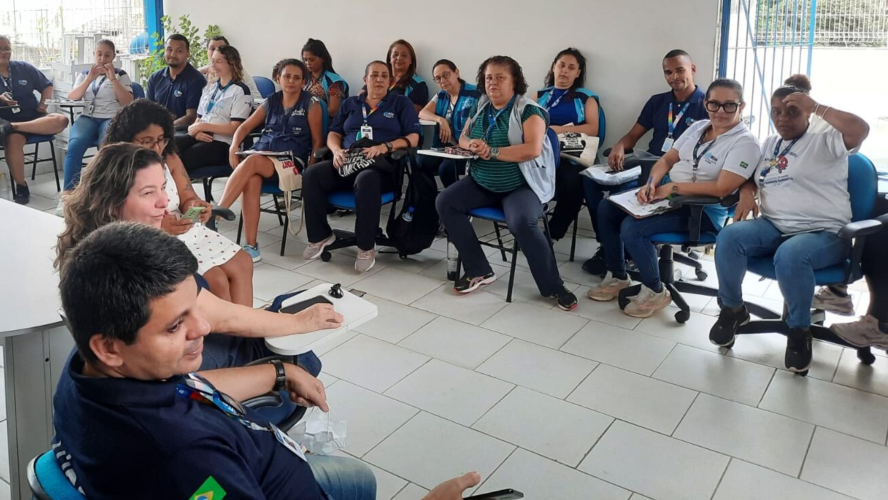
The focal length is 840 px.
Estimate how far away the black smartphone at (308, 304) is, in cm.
215.8
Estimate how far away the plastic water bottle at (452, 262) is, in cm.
461.7
